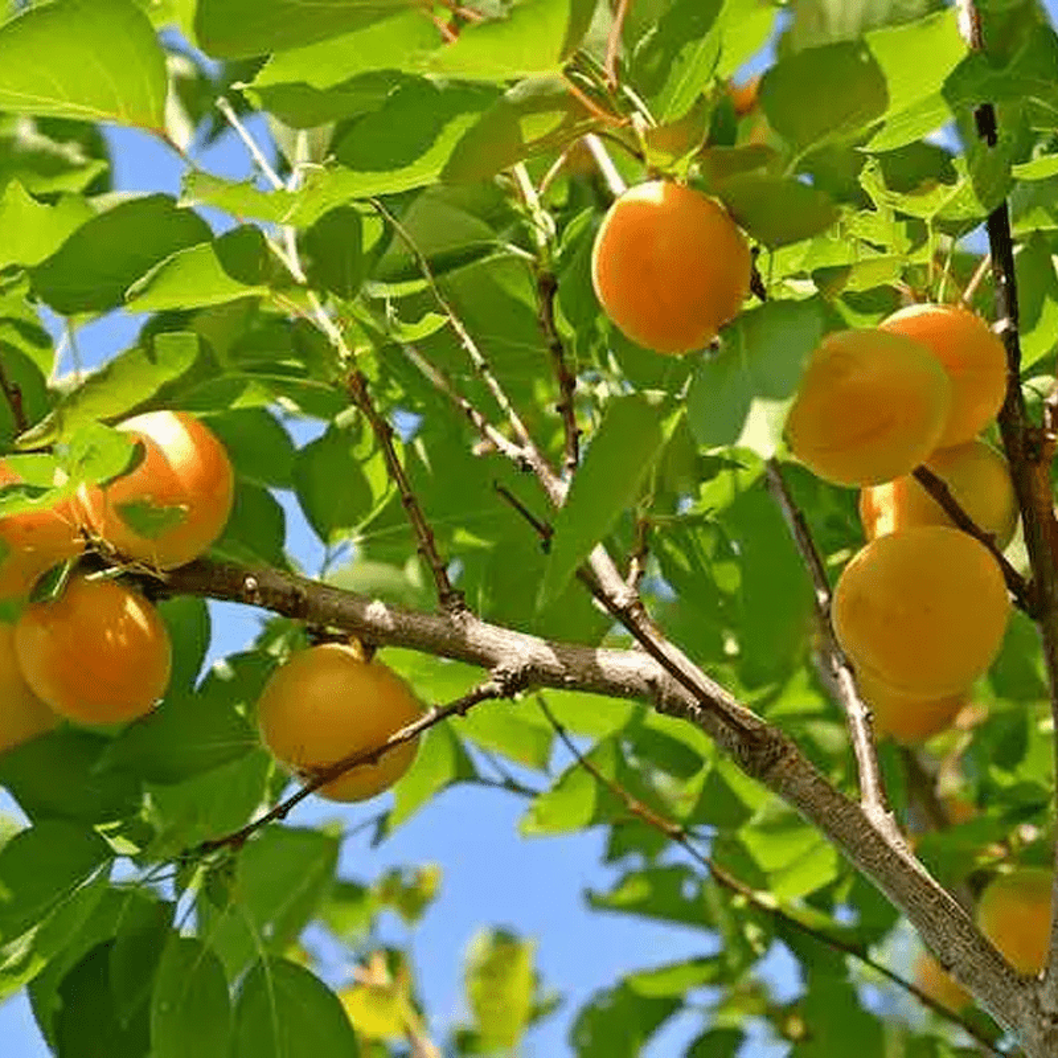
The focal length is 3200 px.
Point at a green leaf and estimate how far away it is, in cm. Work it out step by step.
Pixel: (605, 484)
Opposite edges: (541, 606), (650, 400)
Apparent size = √((650 − 541)² + (606 − 400)²) = 233 px
True size ≈ 6.1 cm
Distance from the camera = focal length × true size / apparent size = 3200 × 6.1 / 233 = 83.8 cm
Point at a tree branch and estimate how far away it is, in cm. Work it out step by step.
Pixel: (667, 698)
Opposite edges: (204, 560), (1050, 1029)
Apparent size = √((1050 − 204)² + (1029 − 560)²) = 967 px
True size ≈ 28.2 cm
Distance from the camera = focal length × true size / apparent size = 3200 × 28.2 / 967 = 93.3 cm
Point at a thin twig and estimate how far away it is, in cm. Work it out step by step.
Pixel: (839, 663)
Opposite edges: (773, 459), (894, 843)
Apparent size = √((894 − 773)² + (843 − 459)²) = 403 px
True size ≈ 12.6 cm
Distance from the camera = focal length × true size / apparent size = 3200 × 12.6 / 403 = 100.0 cm
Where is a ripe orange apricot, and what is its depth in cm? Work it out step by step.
Pixel: (669, 266)
Opposite edges: (646, 184), (693, 348)
Apparent size = √((693 − 646)² + (348 − 184)²) = 171 px
True size ≈ 4.5 cm
Distance from the camera = focal length × true size / apparent size = 3200 × 4.5 / 171 = 84.2 cm
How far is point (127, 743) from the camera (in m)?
1.026
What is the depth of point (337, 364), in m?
1.019
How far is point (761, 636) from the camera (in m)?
1.236
